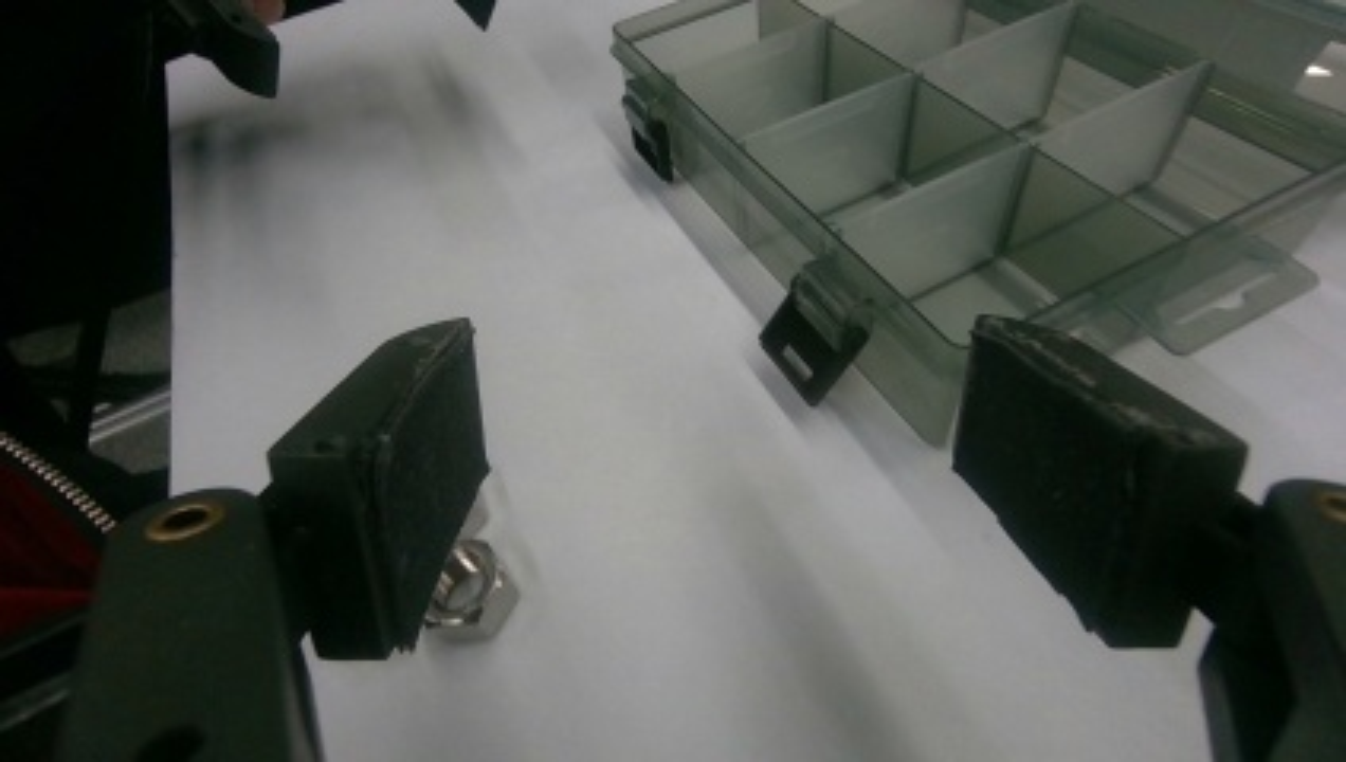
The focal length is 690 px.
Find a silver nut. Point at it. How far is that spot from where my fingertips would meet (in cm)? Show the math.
Where the fingertips would meet: at (726, 420), depth ≈ 11.2 cm
Silver nut: at (474, 598), depth ≈ 16.3 cm
Forward = object depth - fingertip depth = 16.3 - 11.2 = 5.1 cm
Right of the fingertips ≈ -5.6 cm
Down from the fingertips ≈ 4.5 cm
Total distance = √(forward² + right² + down²) = √(5.1² + (-5.6)² + 4.5²) = 8.8 cm
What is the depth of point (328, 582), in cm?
7.0
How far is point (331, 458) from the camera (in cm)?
6.6
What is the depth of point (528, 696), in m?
0.152
